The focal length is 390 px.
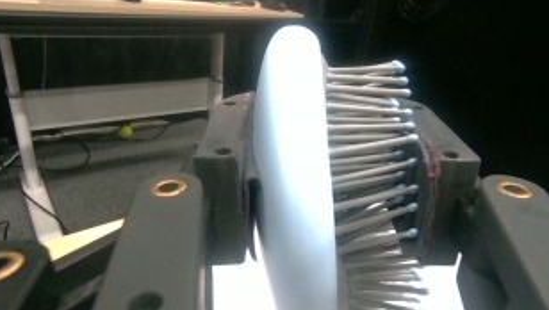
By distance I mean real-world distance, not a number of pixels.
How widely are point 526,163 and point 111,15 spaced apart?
119.6 cm

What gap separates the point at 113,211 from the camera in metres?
1.518

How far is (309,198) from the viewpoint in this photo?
0.081 metres

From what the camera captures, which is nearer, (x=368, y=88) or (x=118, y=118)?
(x=368, y=88)

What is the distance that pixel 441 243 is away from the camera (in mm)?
88

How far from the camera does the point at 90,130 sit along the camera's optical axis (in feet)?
6.518

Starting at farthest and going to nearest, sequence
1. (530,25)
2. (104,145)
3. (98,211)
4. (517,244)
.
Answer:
(104,145)
(98,211)
(530,25)
(517,244)

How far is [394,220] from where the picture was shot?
0.094m

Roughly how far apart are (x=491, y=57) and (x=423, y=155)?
1.259m

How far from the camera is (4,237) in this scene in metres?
1.338

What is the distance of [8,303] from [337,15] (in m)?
1.439

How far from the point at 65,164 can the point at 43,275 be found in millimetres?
1911

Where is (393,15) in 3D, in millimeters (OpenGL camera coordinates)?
(440, 519, -1407)

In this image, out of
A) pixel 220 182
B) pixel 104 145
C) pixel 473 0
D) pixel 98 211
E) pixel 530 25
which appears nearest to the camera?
pixel 220 182

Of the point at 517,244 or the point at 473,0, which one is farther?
the point at 473,0

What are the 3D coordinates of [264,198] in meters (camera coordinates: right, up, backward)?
(-0.002, -0.010, -0.086)

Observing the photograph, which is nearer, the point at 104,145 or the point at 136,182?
the point at 136,182

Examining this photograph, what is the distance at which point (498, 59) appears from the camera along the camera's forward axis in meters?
1.121

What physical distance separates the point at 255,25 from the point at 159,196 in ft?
3.910

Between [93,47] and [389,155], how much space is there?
1.655 metres

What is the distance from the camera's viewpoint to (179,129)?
2.197m

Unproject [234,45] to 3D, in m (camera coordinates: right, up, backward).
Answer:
(-0.191, 0.531, -1.890)

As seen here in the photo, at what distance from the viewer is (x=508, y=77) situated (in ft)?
3.607
